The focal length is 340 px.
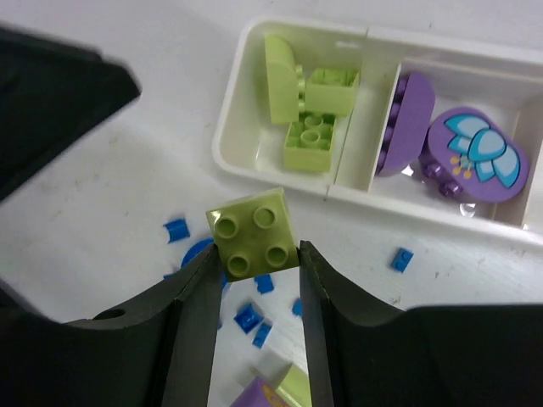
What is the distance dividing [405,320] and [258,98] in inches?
8.59

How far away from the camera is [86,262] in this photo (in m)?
0.283

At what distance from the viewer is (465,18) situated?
0.235 metres

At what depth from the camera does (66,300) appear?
0.285 metres

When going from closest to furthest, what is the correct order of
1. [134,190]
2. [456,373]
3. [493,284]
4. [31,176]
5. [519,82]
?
[456,373]
[31,176]
[519,82]
[493,284]
[134,190]

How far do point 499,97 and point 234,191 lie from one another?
190mm

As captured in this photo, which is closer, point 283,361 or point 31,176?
point 31,176

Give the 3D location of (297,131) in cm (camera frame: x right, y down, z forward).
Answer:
(1.7, -5.1, 23.3)

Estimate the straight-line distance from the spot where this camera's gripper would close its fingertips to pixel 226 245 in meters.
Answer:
0.019

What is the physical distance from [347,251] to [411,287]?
0.164ft

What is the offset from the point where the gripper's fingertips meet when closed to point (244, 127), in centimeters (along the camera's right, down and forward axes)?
(-1.4, -7.3, 8.0)

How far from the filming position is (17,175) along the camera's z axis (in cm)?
9.9

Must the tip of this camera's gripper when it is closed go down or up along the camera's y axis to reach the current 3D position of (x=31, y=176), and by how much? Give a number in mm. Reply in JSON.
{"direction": "up", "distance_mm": 28}

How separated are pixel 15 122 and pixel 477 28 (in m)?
0.276

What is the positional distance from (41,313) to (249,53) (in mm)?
278

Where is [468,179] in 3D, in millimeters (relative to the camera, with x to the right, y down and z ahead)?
(115, -16, 196)

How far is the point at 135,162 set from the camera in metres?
0.278

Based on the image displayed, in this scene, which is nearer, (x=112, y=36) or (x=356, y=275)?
(x=356, y=275)

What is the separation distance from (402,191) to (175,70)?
0.203 metres

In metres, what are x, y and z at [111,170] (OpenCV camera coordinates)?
(-0.137, -0.030, 0.282)

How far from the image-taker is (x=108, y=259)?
279 millimetres

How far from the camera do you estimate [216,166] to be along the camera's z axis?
26.5 cm

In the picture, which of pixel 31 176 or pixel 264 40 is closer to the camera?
pixel 31 176

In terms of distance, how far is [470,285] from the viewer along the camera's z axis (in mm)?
228

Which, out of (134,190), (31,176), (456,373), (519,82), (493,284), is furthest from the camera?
(134,190)

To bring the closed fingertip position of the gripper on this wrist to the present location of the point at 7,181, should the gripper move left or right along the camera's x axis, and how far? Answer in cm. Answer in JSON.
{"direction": "left", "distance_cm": 7.4}

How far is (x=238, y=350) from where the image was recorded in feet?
0.839
